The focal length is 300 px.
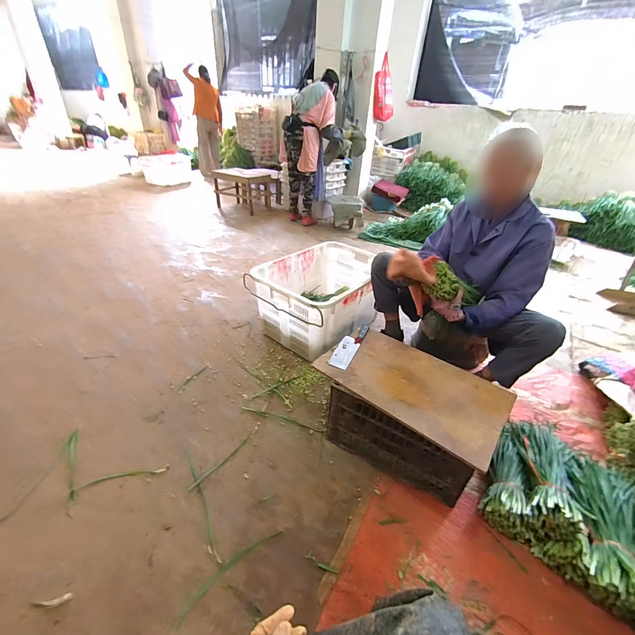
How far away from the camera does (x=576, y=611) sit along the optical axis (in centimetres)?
75.9

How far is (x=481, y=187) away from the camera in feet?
3.804

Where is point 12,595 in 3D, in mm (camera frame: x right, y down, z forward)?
(-734, 668, 732)

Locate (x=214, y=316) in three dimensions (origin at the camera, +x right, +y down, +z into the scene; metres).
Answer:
(-0.586, -0.005, 1.736)

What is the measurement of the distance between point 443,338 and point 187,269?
181.4 cm

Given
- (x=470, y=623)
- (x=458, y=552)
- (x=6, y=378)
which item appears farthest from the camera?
(x=6, y=378)

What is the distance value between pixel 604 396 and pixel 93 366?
2248mm

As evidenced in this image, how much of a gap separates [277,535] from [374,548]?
27.5 centimetres

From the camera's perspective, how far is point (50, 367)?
1.335 m

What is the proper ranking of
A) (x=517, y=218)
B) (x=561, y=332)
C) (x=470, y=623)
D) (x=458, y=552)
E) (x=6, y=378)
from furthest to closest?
(x=6, y=378) > (x=517, y=218) > (x=561, y=332) > (x=458, y=552) > (x=470, y=623)

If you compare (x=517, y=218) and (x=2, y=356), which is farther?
(x=2, y=356)

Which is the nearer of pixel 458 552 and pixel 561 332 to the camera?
pixel 458 552

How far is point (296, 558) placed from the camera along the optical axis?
826mm

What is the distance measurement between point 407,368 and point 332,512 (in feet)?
1.664

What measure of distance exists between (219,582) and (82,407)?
0.843 meters

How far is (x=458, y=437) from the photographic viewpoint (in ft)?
2.602

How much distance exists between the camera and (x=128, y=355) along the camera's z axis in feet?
4.734

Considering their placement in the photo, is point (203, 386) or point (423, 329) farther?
point (423, 329)

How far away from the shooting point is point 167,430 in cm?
113.5

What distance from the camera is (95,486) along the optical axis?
3.127 ft

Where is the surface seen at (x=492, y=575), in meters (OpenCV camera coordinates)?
(0.460, 0.679, 0.802)

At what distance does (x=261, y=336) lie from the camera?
1637 millimetres

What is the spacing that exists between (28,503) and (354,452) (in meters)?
0.996
